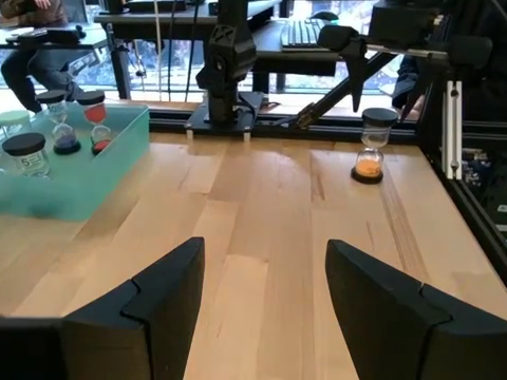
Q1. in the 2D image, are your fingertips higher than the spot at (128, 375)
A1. yes

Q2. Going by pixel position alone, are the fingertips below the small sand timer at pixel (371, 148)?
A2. yes

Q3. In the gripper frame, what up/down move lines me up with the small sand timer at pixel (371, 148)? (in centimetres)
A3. down 5.1

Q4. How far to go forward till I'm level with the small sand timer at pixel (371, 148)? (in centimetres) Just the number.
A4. 38.9

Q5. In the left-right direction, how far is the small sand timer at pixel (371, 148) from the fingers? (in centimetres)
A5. right 18.9

